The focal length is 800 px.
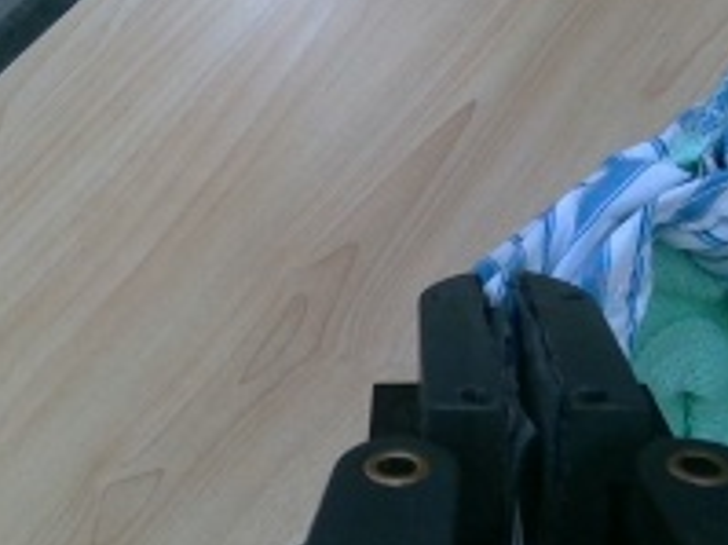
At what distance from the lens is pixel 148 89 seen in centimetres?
33.2

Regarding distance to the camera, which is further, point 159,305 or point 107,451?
point 159,305

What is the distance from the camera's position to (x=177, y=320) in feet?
0.92

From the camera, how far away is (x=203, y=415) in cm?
26.3

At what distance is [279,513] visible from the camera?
24.3cm

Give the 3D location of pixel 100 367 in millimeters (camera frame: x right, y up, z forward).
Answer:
(-90, -33, 279)

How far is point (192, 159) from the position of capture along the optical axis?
0.31 metres

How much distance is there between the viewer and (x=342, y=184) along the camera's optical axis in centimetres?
29.2

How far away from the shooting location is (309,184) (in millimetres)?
295

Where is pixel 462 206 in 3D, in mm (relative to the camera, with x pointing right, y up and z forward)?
(35, 23, 278)

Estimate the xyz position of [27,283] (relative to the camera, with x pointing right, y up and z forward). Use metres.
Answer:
(-0.123, -0.004, 0.301)

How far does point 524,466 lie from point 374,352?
174 millimetres

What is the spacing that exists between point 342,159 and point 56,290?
11.5 cm

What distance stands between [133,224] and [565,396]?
0.25m

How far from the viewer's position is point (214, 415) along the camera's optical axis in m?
0.26

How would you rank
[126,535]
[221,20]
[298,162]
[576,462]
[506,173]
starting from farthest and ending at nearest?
[221,20], [298,162], [506,173], [126,535], [576,462]

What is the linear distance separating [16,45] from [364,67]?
1.04 meters

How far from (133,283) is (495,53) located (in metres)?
0.16

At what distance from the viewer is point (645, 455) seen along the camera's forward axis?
2.72 inches

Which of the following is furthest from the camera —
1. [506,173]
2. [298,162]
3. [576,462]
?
[298,162]

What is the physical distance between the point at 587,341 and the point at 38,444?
23.5 cm

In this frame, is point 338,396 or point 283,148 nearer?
point 338,396

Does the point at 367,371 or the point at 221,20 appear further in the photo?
the point at 221,20
